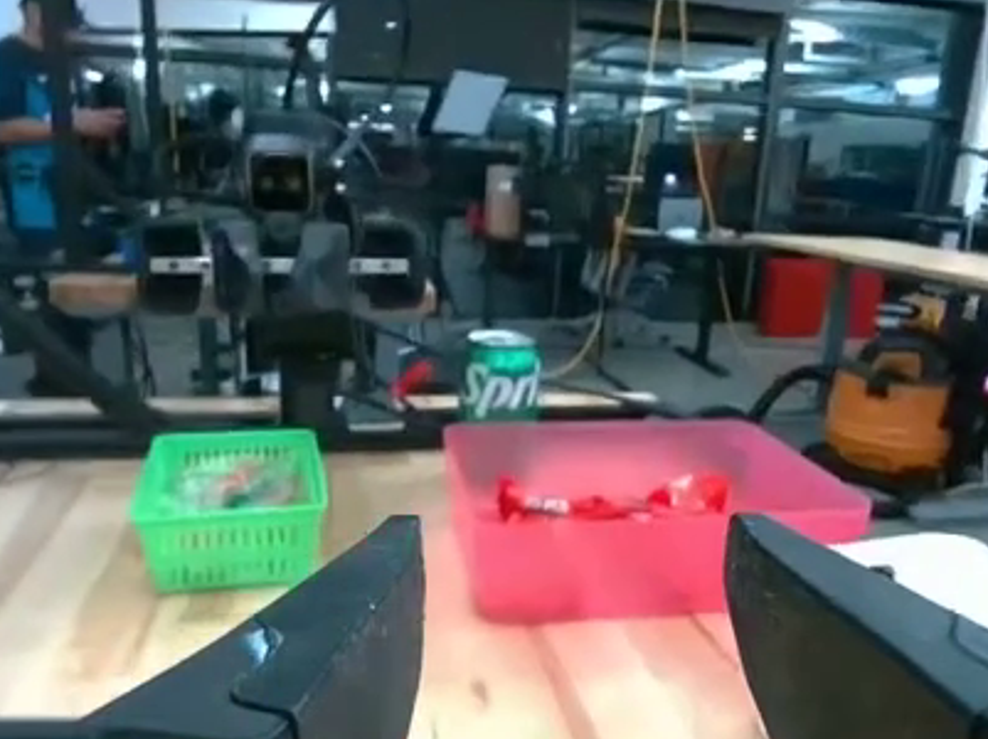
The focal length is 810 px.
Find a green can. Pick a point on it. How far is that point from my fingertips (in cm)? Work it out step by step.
Where the fingertips would meet: pixel (598, 557), depth ≈ 10.9 cm
Green can: pixel (501, 397), depth ≈ 63.4 cm
Ahead = object depth - fingertip depth = 63.4 - 10.9 = 52.5 cm
Right of the fingertips ≈ -2.6 cm
Down from the fingertips ≈ -3.7 cm
Straight-line distance = √(ahead² + right² + down²) = √(52.5² + (-2.6)² + (-3.7)²) = 52.7 cm
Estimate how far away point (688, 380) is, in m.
4.288
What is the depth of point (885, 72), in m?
4.383
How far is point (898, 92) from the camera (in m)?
4.403
